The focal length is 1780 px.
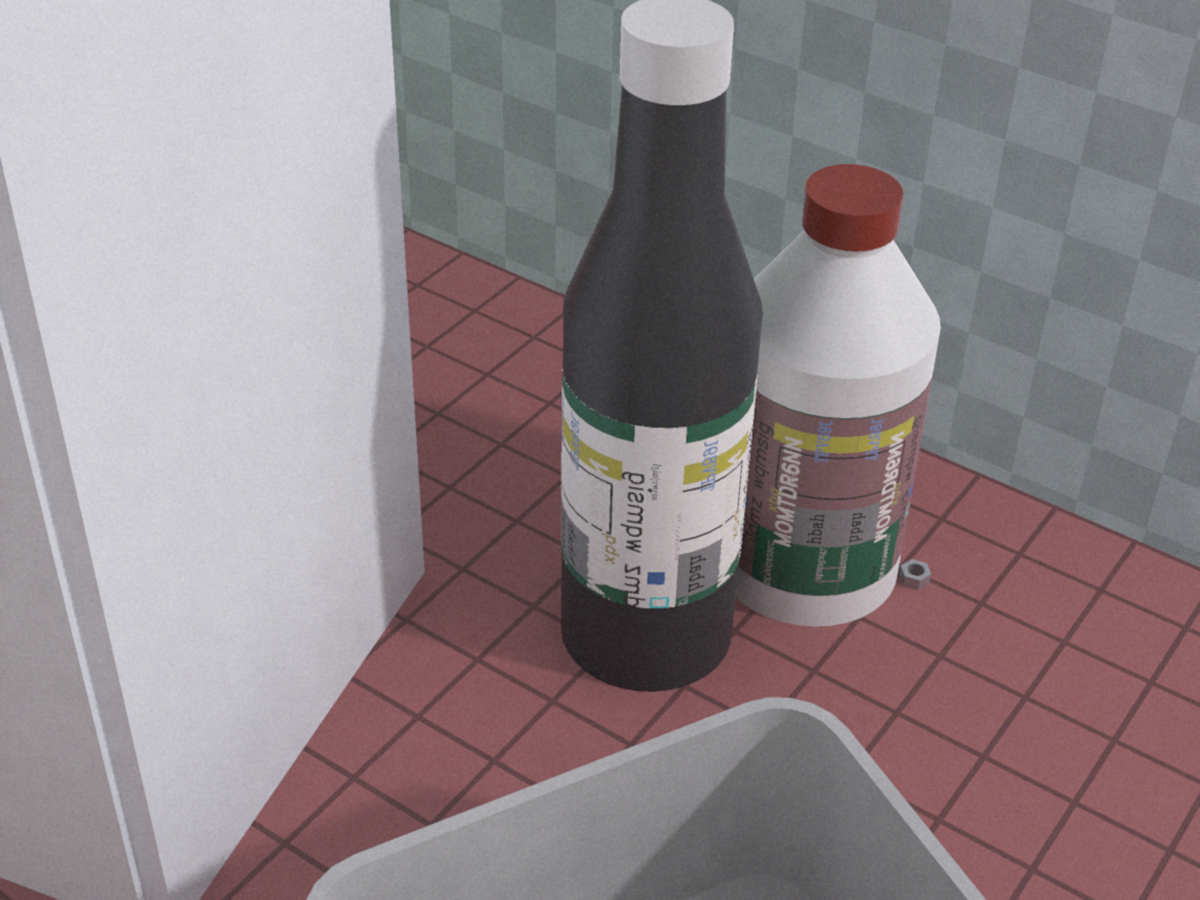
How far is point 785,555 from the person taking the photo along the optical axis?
1.990 ft

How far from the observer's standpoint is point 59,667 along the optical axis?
0.45 metres

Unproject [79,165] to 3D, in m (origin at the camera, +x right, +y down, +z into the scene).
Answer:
(-0.111, -0.061, 0.381)

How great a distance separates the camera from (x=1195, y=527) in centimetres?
92.0

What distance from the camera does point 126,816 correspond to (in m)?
0.49

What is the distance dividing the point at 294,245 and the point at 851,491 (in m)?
0.21

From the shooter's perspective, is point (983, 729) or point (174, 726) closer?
point (174, 726)

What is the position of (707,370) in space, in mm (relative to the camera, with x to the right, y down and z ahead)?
(31, -23, 515)

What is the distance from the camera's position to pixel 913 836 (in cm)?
46.2

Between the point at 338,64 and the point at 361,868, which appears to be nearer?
the point at 361,868

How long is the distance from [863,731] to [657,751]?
0.427 ft

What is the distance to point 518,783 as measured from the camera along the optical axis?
569 millimetres

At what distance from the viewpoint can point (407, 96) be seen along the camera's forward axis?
3.603 ft

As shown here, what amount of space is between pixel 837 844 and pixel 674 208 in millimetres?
185

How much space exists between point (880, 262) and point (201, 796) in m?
0.26

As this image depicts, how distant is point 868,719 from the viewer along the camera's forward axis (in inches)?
23.33

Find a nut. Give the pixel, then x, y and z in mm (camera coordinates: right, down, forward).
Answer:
(915, 569), at (114, 43, 645)

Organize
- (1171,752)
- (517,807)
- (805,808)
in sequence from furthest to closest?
1. (1171,752)
2. (805,808)
3. (517,807)
